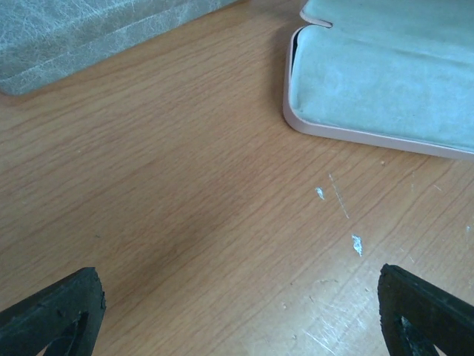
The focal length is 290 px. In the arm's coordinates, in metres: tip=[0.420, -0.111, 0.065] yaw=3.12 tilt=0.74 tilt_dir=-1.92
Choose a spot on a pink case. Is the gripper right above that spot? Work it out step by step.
Pink case: at (320, 130)
Going straight down, the gripper lands at: (207, 275)
Error right in the picture ≈ 0.065 m
Error up in the picture ≈ 0.083 m
Picture right, in the arm's axes = (cos(yaw), sin(yaw)) = (cos(3.12), sin(3.12)) = (-1.000, 0.022)
Picture up, in the arm's axes = (-sin(yaw), cos(yaw)) = (-0.022, -1.000)
Move = error right · picture right + error up · picture up = 0.065 · (-1.000, 0.022) + 0.083 · (-0.022, -1.000) = (-0.067, -0.082) m
Target = tip + move = (0.420, -0.111) + (-0.067, -0.082) = (0.353, -0.193) m
Distance to move = √((-0.067)² + (-0.082)²) = 0.106 m
Lined up (within 0.02 m)? 0.106 ≥ 0.02, so no
